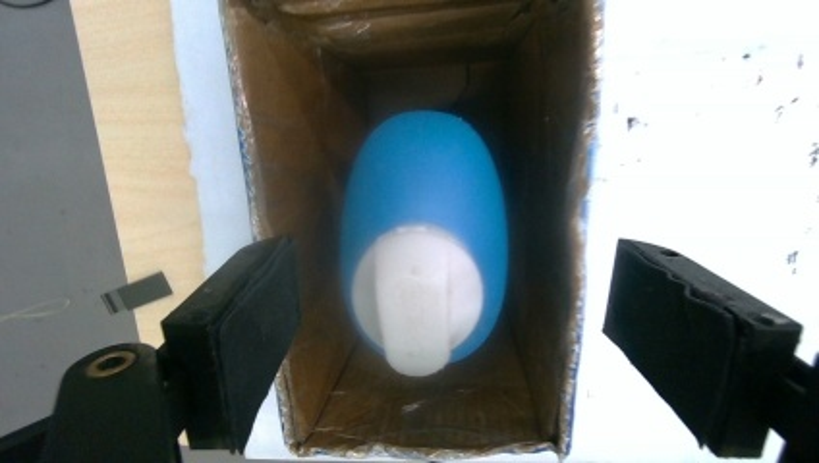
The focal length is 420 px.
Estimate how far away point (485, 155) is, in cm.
13.7
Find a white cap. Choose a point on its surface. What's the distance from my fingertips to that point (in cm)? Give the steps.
Where the fingertips would meet: at (445, 259), depth ≈ 11.4 cm
White cap: at (425, 261), depth ≈ 9.8 cm
Forward = object depth - fingertip depth = 9.8 - 11.4 = -1.6 cm
Right of the fingertips ≈ -0.6 cm
Down from the fingertips ≈ -0.1 cm
Distance = sqrt(forward^2 + right^2 + down^2) = sqrt((-1.6)^2 + (-0.6)^2 + (-0.1)^2) = 1.7 cm
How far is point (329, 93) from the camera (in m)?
0.195
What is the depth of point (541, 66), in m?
0.160
